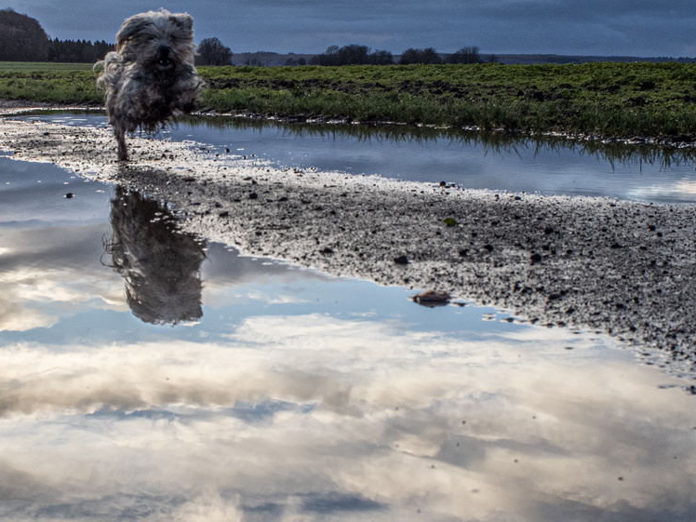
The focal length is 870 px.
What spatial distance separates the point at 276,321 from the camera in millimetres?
6597

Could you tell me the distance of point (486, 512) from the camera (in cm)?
398

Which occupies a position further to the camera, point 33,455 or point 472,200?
point 472,200

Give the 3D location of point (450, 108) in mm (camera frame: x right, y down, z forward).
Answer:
(3116, -4722, 27366)

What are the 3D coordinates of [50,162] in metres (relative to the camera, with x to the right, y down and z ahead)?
(-5.93, -1.97, 16.77)

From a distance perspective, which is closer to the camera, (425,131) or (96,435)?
(96,435)

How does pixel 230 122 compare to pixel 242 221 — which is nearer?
pixel 242 221

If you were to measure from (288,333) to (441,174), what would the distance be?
9.99 meters

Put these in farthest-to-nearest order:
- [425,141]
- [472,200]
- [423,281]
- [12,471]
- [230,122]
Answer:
[230,122]
[425,141]
[472,200]
[423,281]
[12,471]

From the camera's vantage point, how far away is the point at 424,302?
726cm

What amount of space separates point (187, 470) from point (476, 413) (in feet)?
5.73

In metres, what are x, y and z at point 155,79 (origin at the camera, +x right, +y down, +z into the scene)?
(-3.38, -3.20, 14.96)

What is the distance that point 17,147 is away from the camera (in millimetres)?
19413

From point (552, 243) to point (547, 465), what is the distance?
5.45m

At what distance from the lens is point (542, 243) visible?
9648 mm

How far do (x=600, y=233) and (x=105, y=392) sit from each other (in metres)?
6.83

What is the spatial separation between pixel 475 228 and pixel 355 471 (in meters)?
6.46

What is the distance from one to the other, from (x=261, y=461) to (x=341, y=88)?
37.7 m

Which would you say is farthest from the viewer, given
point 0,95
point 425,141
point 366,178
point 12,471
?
point 0,95

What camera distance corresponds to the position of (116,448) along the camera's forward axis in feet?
14.3

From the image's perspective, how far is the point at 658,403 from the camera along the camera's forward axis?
5.33 m

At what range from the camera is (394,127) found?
26.7 m

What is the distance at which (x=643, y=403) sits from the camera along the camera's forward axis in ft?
17.4
